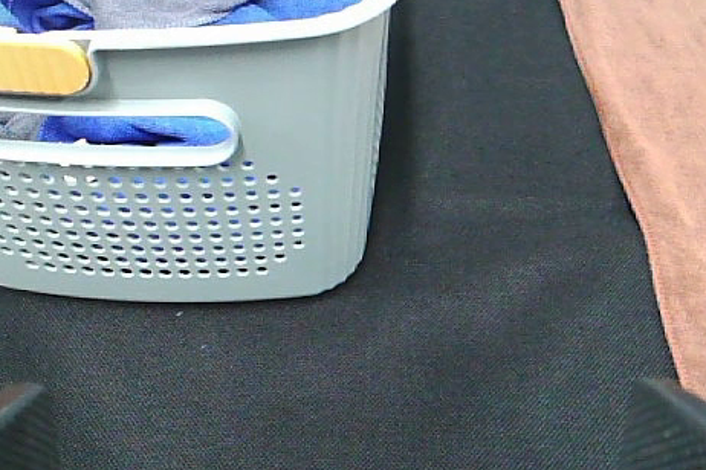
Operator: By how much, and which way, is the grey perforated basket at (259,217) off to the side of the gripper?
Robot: 0.035 m to the left.
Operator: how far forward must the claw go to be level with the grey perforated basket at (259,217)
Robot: ~0.244 m.
